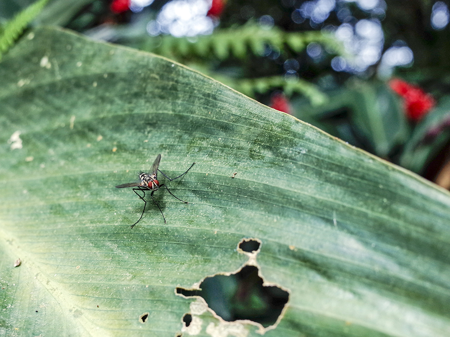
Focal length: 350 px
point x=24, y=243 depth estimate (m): 0.153
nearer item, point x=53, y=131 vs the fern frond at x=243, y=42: point x=53, y=131
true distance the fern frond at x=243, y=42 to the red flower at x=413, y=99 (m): 0.175
